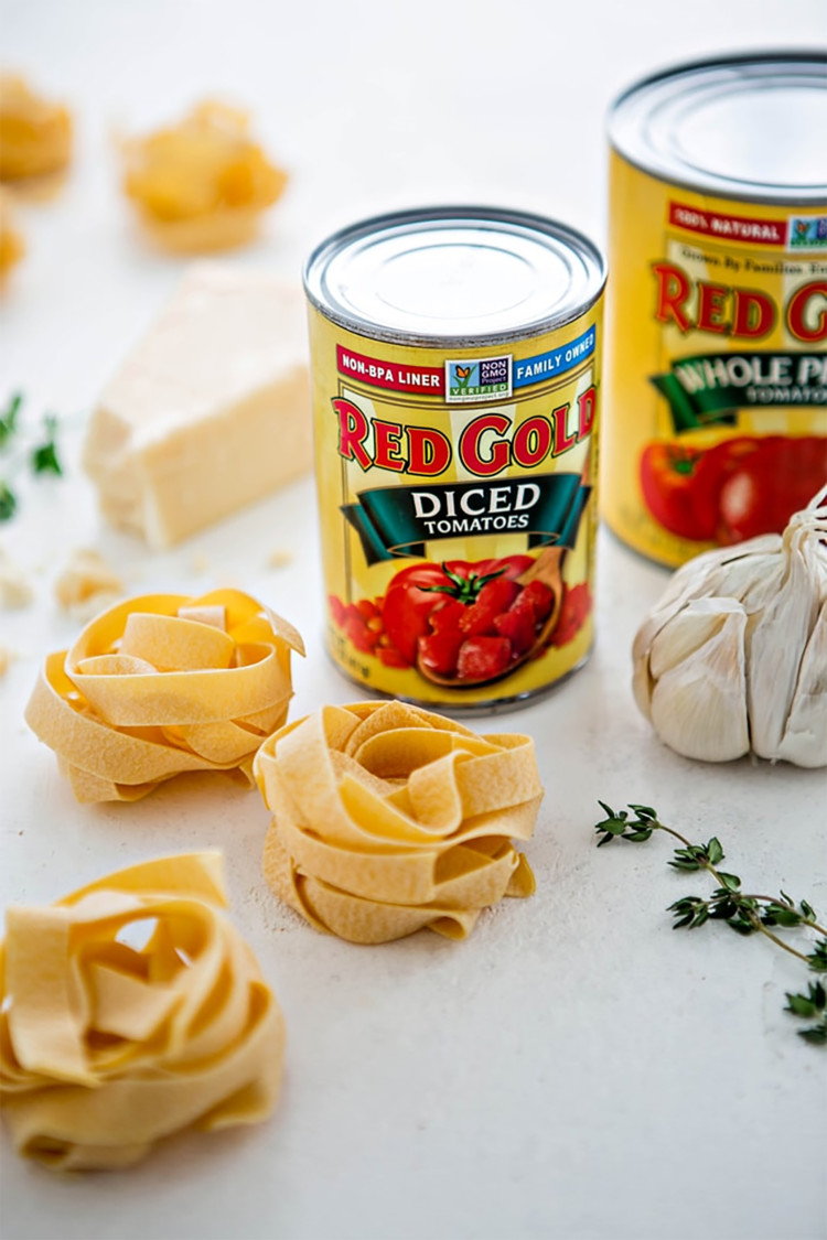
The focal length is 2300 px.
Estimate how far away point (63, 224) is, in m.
0.85
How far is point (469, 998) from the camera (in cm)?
53.1
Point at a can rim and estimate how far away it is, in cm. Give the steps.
Location: (438, 216)
Edges: (304, 276), (607, 268)
Span in the image = √((607 − 304)² + (276 − 268)²) = 303 px
Real span ≈ 7.7 cm
Distance = focal length × real span / span in the image = 2300 × 7.7 / 303 = 58.4 cm
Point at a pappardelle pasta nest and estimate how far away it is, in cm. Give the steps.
Location: (395, 819)
Edges: (268, 806), (534, 829)
Span in the image = √((534 − 268)² + (829 − 806)²) = 267 px
Real span ≈ 6.3 cm
Distance = focal length × real span / span in the image = 2300 × 6.3 / 267 = 54.3 cm
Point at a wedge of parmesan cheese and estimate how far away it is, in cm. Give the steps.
Location: (205, 407)
Edges: (136, 531), (277, 280)
Span in the image = √((277 − 136)² + (531 − 280)²) = 288 px
Real span ≈ 8.6 cm
Distance = focal length × real span / span in the image = 2300 × 8.6 / 288 = 68.7 cm
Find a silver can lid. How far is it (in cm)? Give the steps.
Location: (455, 277)
Edges: (304, 279), (604, 271)
Span in the image = √((604 − 304)² + (279 − 271)²) = 300 px
Real span ≈ 7.5 cm
Distance = focal length × real span / span in the image = 2300 × 7.5 / 300 = 57.5 cm
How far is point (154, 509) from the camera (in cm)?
67.1
